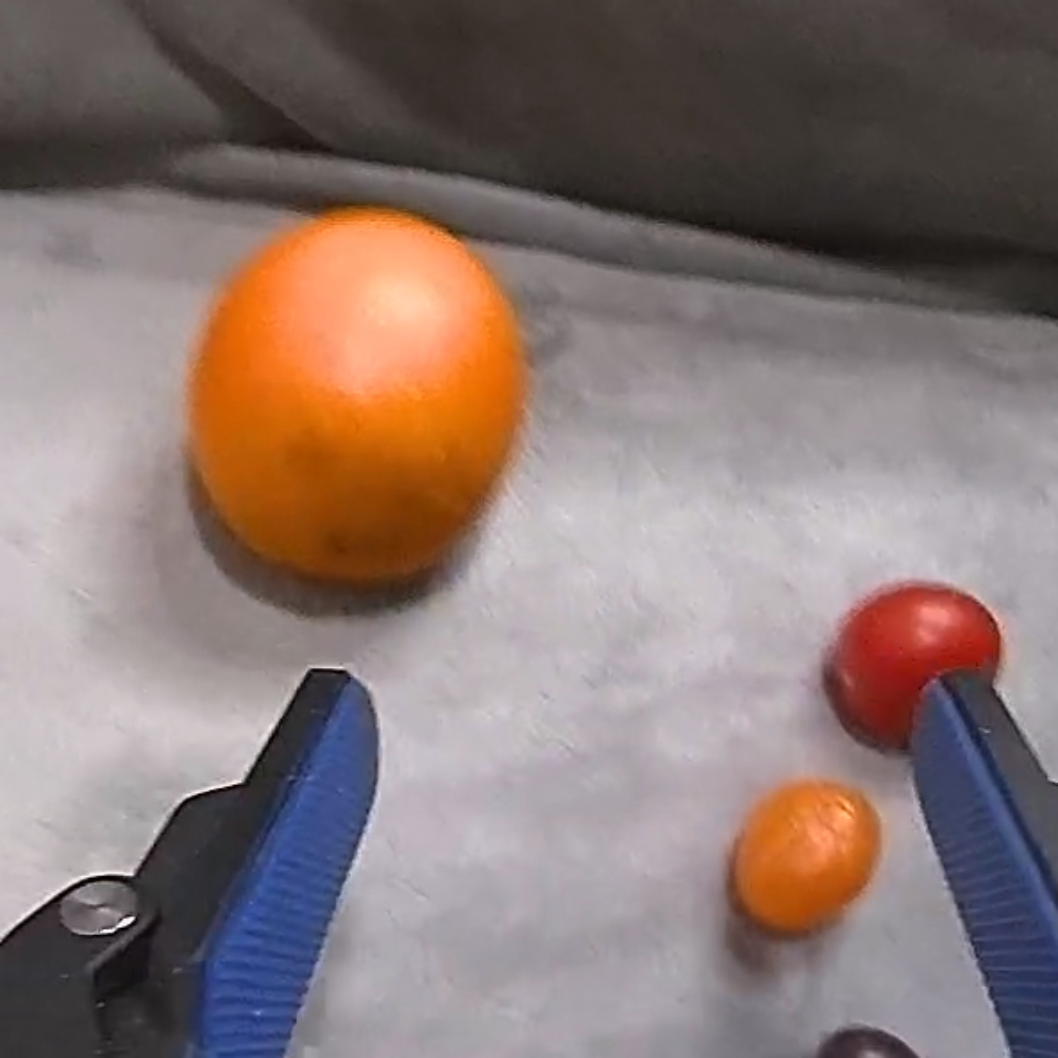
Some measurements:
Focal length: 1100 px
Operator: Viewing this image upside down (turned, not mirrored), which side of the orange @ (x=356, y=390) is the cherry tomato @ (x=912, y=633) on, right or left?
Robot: left
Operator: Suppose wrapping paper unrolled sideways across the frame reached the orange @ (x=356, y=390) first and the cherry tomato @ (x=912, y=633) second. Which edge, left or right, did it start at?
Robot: left
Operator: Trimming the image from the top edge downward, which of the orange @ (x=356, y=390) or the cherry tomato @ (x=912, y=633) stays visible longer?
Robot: the cherry tomato
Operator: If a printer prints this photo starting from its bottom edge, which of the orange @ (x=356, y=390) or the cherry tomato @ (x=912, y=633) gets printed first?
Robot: the cherry tomato
